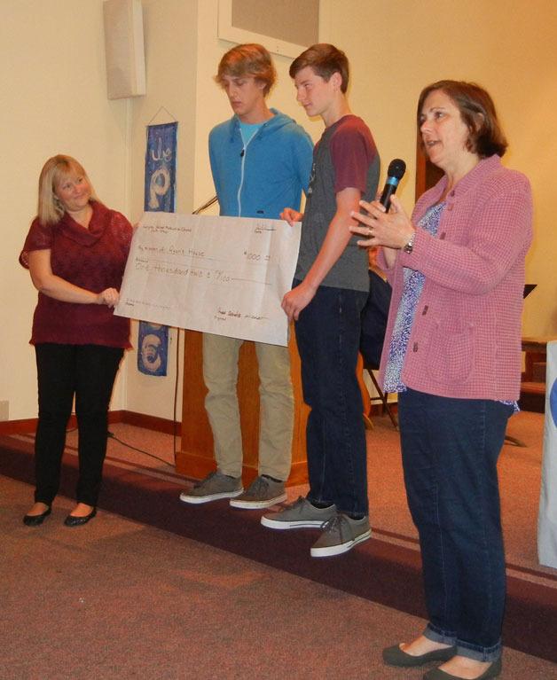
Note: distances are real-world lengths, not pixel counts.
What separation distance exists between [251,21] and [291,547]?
3317 mm

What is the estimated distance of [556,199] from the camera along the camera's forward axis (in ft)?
25.2

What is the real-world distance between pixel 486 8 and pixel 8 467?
199 inches

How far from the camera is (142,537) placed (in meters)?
3.37

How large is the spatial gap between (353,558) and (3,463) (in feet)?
7.56

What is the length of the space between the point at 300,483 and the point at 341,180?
1.73m

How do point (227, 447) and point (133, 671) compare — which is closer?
point (133, 671)

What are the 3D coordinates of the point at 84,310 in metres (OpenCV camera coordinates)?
(-0.78, -0.12, 3.36)

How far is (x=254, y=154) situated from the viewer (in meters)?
3.05

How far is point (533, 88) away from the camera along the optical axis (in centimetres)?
731

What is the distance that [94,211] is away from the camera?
3.47m

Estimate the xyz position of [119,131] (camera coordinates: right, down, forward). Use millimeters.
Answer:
(-993, -1300, 5227)

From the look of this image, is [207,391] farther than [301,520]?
Yes

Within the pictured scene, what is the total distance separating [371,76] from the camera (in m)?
5.83

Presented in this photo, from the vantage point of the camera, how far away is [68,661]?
7.35ft

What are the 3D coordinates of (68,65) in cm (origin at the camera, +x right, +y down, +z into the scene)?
(-124, -163, 495)

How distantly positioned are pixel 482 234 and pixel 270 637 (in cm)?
132

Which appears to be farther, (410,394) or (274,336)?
(274,336)

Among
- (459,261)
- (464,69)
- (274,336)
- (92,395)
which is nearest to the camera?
(459,261)

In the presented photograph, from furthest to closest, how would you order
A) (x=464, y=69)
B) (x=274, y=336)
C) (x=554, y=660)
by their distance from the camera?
(x=464, y=69) → (x=274, y=336) → (x=554, y=660)

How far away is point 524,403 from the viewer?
660 cm

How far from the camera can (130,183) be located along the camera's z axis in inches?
207

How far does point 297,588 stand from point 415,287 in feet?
4.10
